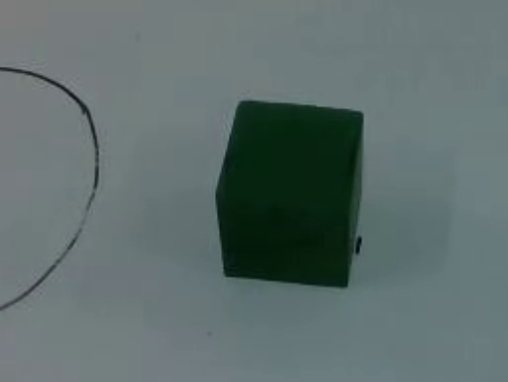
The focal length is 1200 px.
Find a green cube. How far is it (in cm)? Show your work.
Pixel: (287, 196)
Opposite edges: (279, 279), (297, 106)
Size in the image = sqrt((297 - 279)**2 + (279 - 106)**2) = 174 px
Physical size ~ 6.7 cm
Depth = focal length * physical size / size in the image = 1200 * 6.7 / 174 = 46.2 cm
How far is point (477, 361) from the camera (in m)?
0.445
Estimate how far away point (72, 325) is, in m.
0.455
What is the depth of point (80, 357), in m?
0.445
